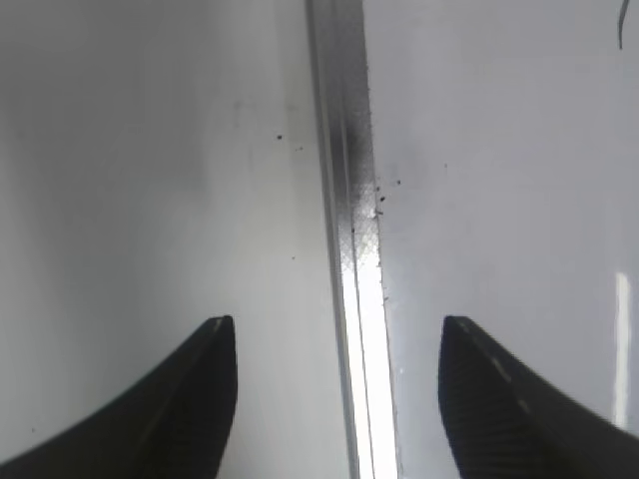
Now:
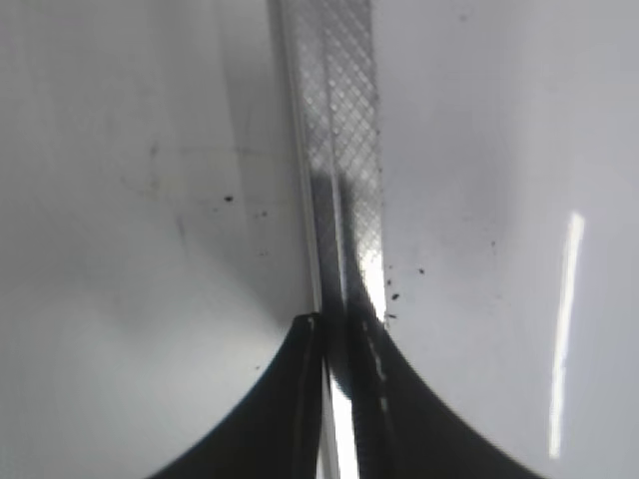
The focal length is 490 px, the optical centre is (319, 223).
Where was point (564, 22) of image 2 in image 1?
[478, 31]
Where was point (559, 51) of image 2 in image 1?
[477, 49]
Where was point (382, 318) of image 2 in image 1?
[364, 216]
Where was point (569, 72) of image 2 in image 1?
[485, 62]
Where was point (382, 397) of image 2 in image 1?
on the gripper
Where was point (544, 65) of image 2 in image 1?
[468, 58]
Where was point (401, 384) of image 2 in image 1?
on the gripper
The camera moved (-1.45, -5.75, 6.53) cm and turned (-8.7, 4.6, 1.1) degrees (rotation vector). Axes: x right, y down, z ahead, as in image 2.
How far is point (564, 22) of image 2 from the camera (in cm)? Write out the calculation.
Same point in image 1: (478, 31)
Lens distortion: small
Without the rotation = (478, 31) rotated by (8.7, -4.6, -1.1) degrees = (441, -58)
Disparity in x = 441 - 564 = -123 px
Pixels from centre = 441 - 319 = 122 px
Depth = (focal length * move right - pixels from centre * move ahead) / disparity = (490 * (-1.45) - 122 * 6.53) / (-123) = (-710.5 - 796.66) / (-123) = -1507.16 / (-123) = 12.3 cm
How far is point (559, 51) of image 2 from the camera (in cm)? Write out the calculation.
Same point in image 1: (477, 49)
Lens distortion: small
Without the rotation = (477, 49) rotated by (8.7, -4.6, -1.1) degrees = (440, -38)
Disparity in x = 440 - 559 = -119 px
Pixels from centre = 440 - 319 = 121 px
Depth = (focal length * move right - pixels from centre * move ahead) / disparity = (490 * (-1.45) - 121 * 6.53) / (-119) = (-710.5 - 790.13) / (-119) = -1500.63 / (-119) = 12.6 cm
